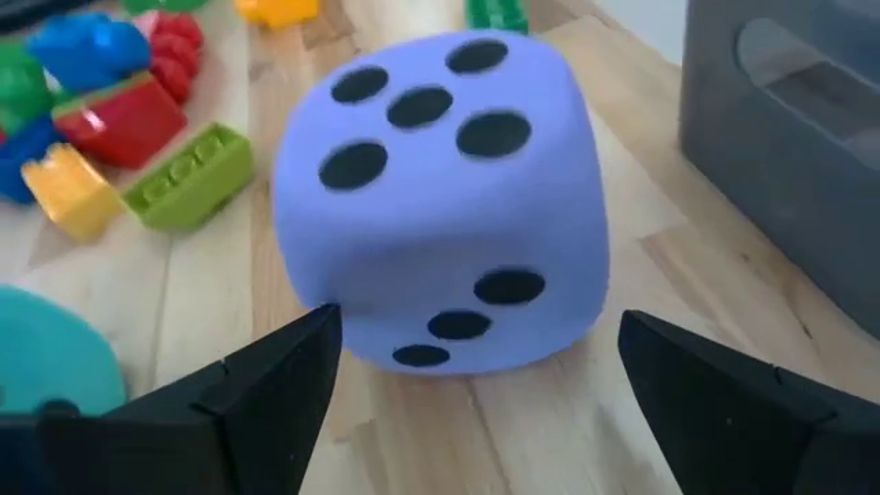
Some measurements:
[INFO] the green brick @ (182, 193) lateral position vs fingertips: Left: 14cm.
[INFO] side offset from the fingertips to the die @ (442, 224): Left: 1cm.
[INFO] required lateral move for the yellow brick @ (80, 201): Left.
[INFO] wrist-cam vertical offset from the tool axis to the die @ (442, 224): Up: 3cm.
